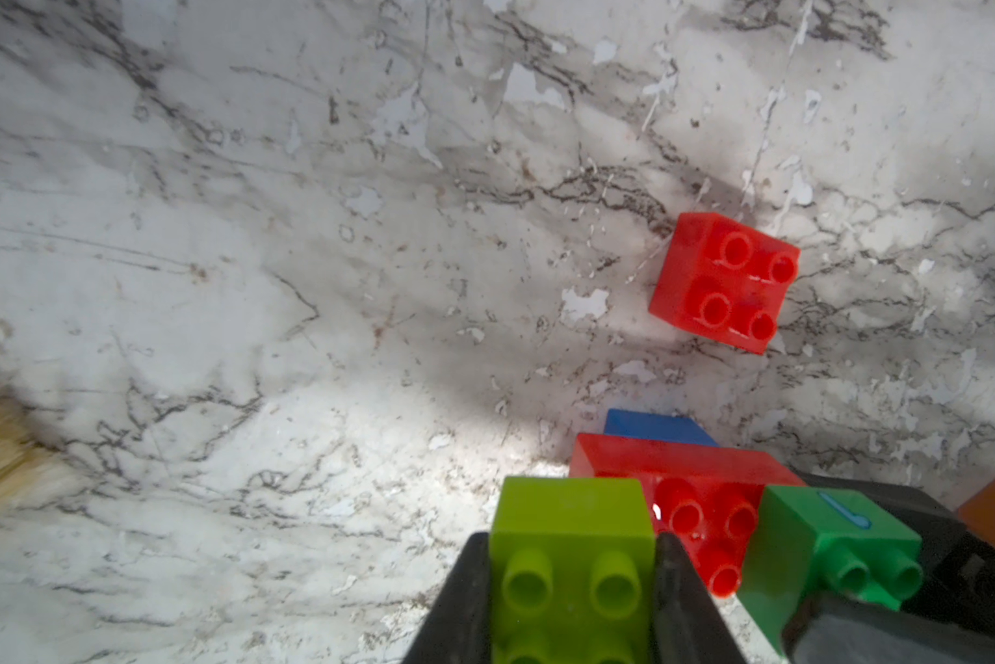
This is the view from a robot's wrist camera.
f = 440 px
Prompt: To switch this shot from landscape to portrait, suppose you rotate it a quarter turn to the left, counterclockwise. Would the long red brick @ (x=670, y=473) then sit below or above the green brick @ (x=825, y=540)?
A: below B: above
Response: A

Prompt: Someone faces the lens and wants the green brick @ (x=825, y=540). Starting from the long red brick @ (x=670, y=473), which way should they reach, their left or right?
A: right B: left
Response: B

